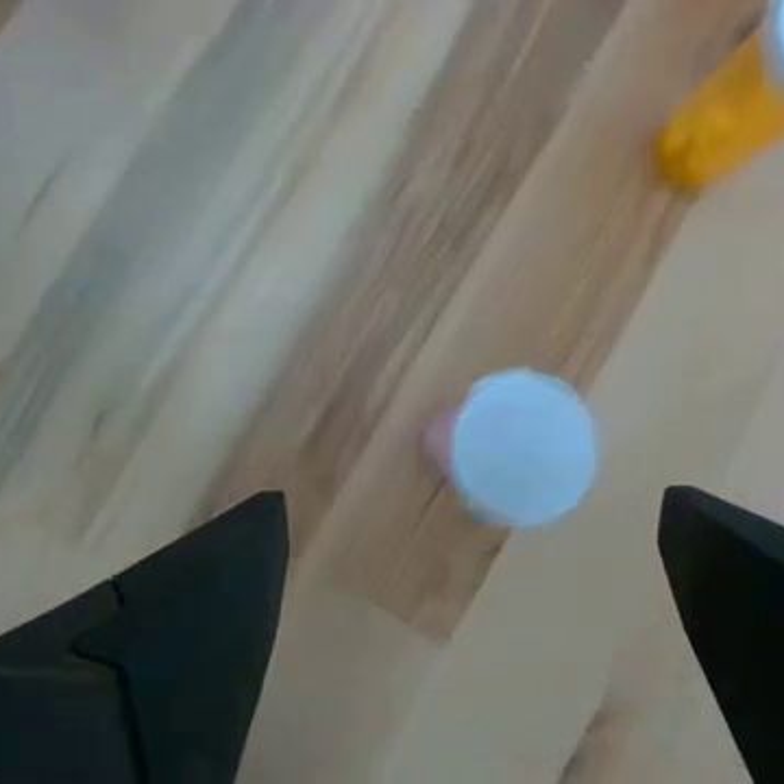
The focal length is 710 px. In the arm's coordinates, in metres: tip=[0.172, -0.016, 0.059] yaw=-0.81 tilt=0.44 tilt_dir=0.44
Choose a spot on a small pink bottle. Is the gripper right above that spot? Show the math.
Small pink bottle: at (517, 445)
Spot straight below the gripper: (407, 491)
Gap right in the image ~ 0.012 m
Gap up in the image ~ 0.012 m
Image right, in the arm's axes = (cos(yaw), sin(yaw)) = (cos(-0.81), sin(-0.81)) = (0.689, -0.724)
Image up, in the arm's axes = (-sin(yaw), cos(yaw)) = (0.724, 0.689)
Move = gap right * image right + gap up * image up = 0.012 * (0.689, -0.724) + 0.012 * (0.724, 0.689) = (0.017, 0.000) m
Target = tip + move = (0.172, -0.016) + (0.017, 0.000) = (0.189, -0.016) m
Length of the move = sqrt(0.017**2 + 0.000**2) = 0.017 m
Lined up (within 0.02 m)? 0.017 < 0.02, so yes
